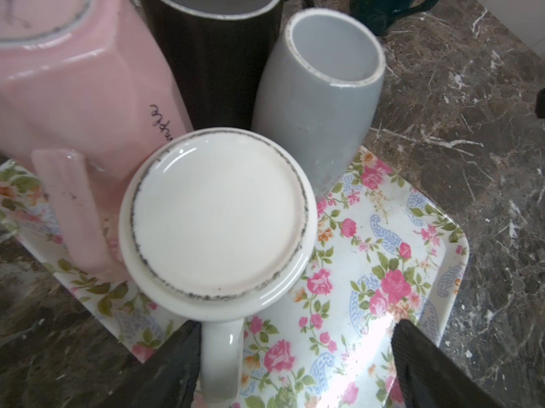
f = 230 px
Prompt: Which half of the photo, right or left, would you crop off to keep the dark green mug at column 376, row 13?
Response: left

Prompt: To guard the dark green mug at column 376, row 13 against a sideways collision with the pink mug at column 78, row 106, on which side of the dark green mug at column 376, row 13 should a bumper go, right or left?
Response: left

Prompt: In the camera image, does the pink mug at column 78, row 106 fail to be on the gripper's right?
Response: yes

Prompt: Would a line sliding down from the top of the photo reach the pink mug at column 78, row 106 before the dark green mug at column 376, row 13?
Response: no

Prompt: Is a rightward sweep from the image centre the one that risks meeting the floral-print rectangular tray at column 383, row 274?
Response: yes

